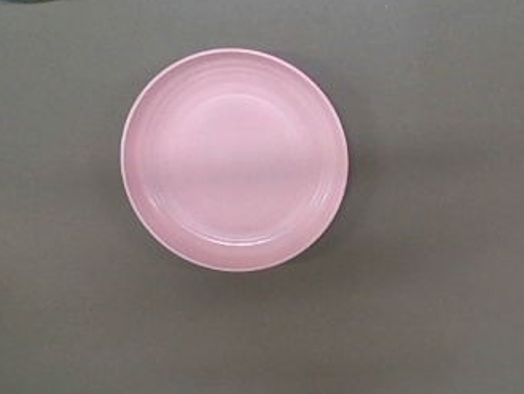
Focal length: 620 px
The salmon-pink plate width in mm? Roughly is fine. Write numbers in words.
one hundred ninety-nine millimetres
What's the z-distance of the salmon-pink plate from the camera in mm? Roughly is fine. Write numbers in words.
five hundred fifty-seven millimetres
